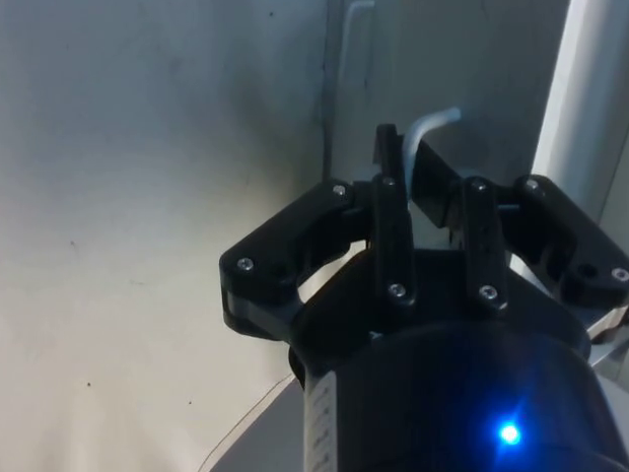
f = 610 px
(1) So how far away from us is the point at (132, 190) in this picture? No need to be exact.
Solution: 49cm
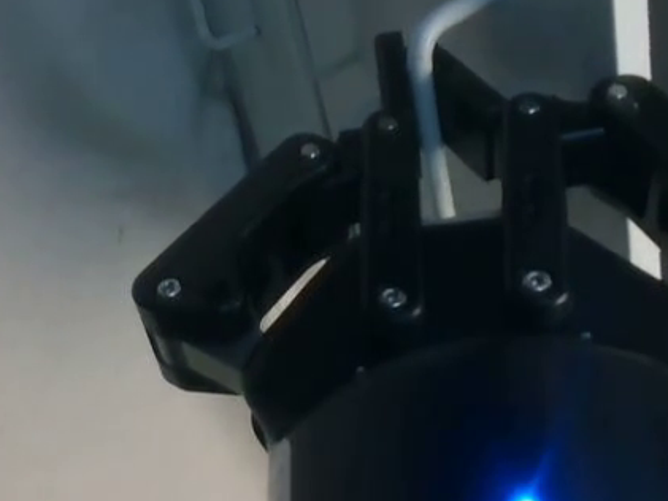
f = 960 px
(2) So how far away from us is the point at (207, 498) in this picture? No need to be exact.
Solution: 63cm
